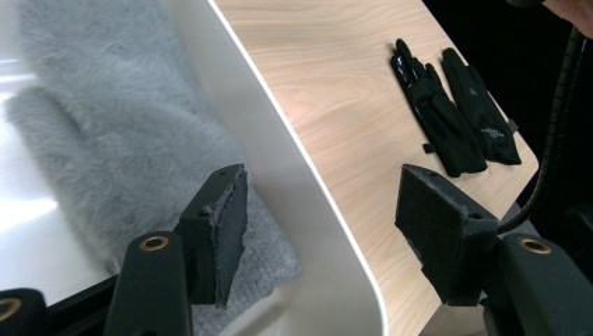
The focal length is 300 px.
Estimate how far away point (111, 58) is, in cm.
16.5
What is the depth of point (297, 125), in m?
0.300
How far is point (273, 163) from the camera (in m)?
0.179
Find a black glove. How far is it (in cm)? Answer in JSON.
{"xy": [479, 108], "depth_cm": 47.5}
